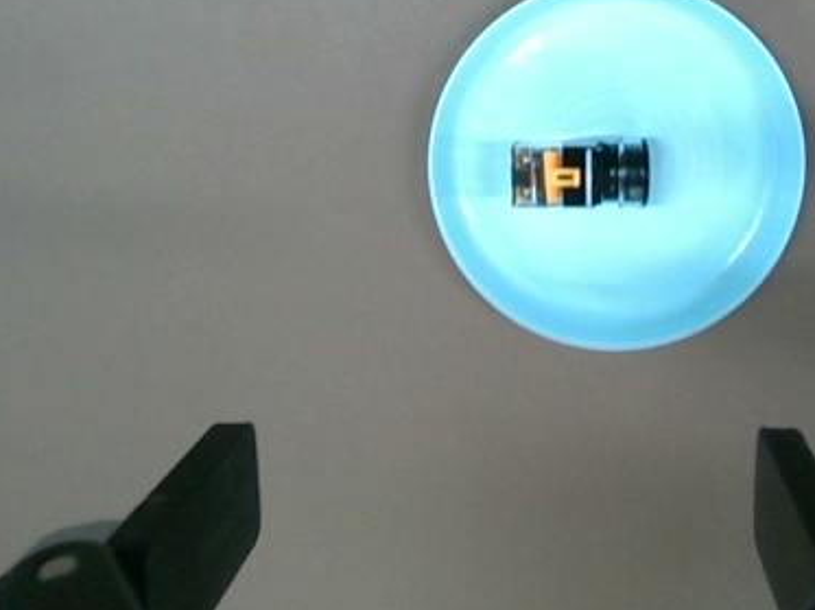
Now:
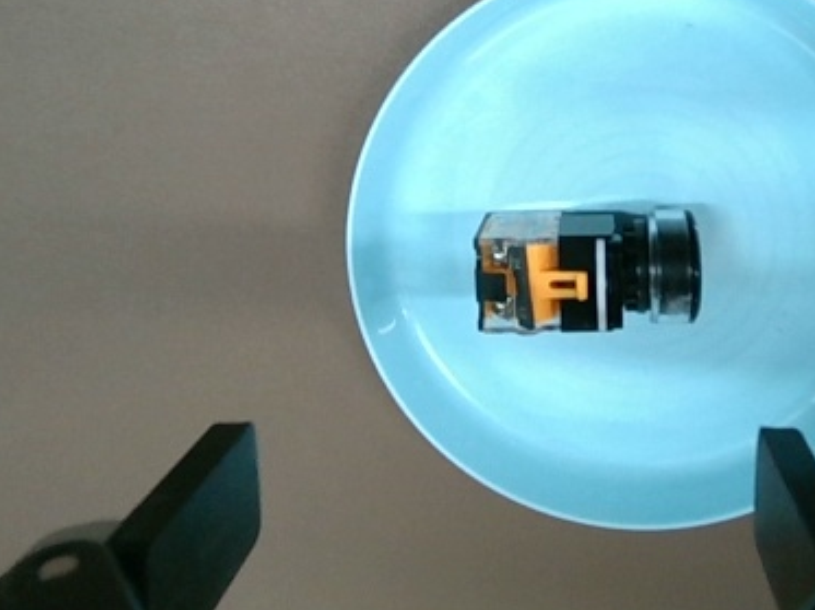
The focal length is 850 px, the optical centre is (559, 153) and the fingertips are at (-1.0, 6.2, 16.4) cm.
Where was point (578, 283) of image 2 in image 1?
[574, 176]
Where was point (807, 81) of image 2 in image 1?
[720, 62]
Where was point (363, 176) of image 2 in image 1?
[442, 113]
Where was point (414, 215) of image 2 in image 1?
[471, 142]
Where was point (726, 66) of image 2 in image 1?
[670, 50]
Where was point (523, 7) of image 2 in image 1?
[544, 9]
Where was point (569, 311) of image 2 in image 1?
[568, 194]
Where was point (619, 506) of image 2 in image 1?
[595, 331]
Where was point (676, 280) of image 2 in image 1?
[634, 179]
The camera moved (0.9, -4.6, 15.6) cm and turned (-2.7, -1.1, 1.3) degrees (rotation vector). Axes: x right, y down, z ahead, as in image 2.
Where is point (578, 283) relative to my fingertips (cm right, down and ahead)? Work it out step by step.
Same point in image 1: (574, 176)
Lens distortion: small
Without the rotation = (574, 176) rotated by (2.7, 1.1, -1.3) degrees = (590, 135)
Shift in y = 135 - 283 = -148 px
Pixels from centre = 135 - 153 = -18 px
Depth = (focal length · move down - pixels from centre · move ahead) / shift = (850 · (-4.6) - (-18) · 15.6) / (-148) = (-3910 - (-280.8)) / (-148) = -3629.2 / (-148) = 24.5 cm
Right of the camera = (x - centre x) · depth / focal length = (578 - 559) · 24.5 / 850 = 0.5 cm
Down from the camera = (y - centre y) · depth / focal length = (283 - 153) · 24.5 / 850 = 3.7 cm
From the fingertips = (right, down, depth) - fingertips = (0.5, 3.7, 24.5) - (-1.0, 6.2, 16.4) = (1.5, -2.5, 8.1) cm
Would the fingertips close on that exact spot? no
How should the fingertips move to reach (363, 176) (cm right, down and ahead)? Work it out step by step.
Same point in image 1: (442, 113)
Lens distortion: small
Without the rotation = (442, 113) rotated by (2.7, 1.1, -1.3) degrees = (457, 75)
Shift in y = 75 - 176 = -101 px
Pixels from centre = 75 - 153 = -78 px
Depth = (focal length · move down - pixels from centre · move ahead) / shift = (850 · (-4.6) - (-78) · 15.6) / (-101) = (-3910 - (-1216.8)) / (-101) = -2693.2 / (-101) = 26.7 cm
Right of the camera = (x - centre x) · depth / focal length = (363 - 559) · 26.7 / 850 = -6.2 cm
Down from the camera = (y - centre y) · depth / focal length = (176 - 153) · 26.7 / 850 = 0.7 cm
From the fingertips = (right, down, depth) - fingertips = (-6.2, 0.7, 26.7) - (-1.0, 6.2, 16.4) = (-5.2, -5.5, 10.3) cm
Would the fingertips close on that exact spot? no
